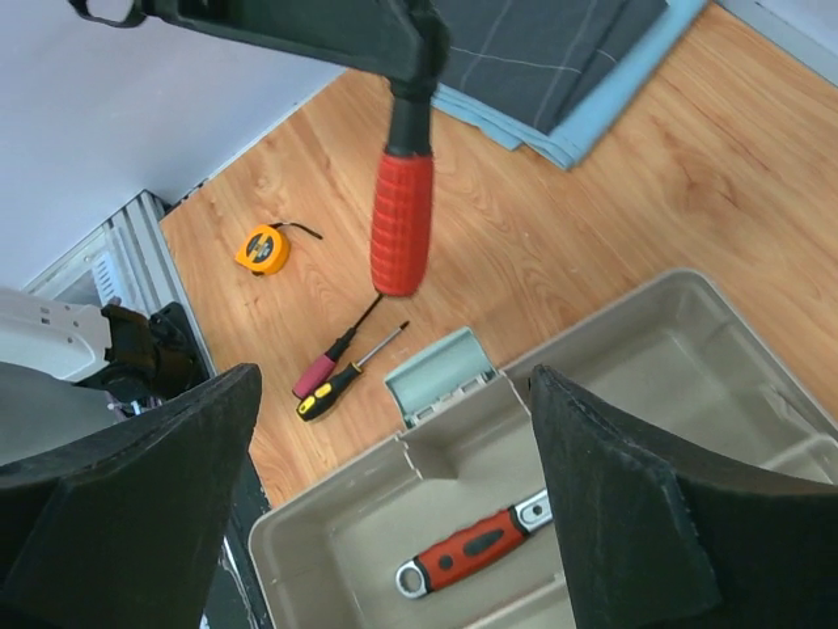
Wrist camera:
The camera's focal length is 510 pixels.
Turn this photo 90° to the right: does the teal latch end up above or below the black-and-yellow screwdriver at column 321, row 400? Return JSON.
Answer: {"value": "below"}
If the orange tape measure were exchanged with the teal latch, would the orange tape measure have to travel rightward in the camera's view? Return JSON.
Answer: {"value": "yes"}
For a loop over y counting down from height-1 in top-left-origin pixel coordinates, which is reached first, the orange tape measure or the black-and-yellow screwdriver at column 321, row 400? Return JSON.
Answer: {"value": "the black-and-yellow screwdriver"}
